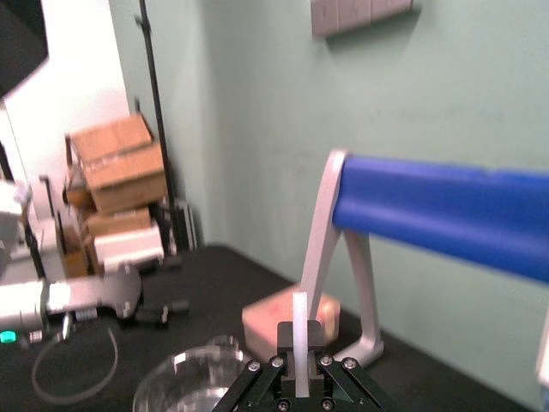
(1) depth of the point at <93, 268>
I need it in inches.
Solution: Approximately 80.2 in.
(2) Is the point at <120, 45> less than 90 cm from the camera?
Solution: No.
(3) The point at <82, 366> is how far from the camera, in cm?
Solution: Maybe 45.4 cm.
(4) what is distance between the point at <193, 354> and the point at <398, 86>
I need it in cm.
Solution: Roughly 63.2 cm.
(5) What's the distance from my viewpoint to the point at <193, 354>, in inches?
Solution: The point at <193, 354> sits about 11.6 in away.
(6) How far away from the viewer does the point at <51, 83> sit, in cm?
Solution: I'd say 212.9 cm.
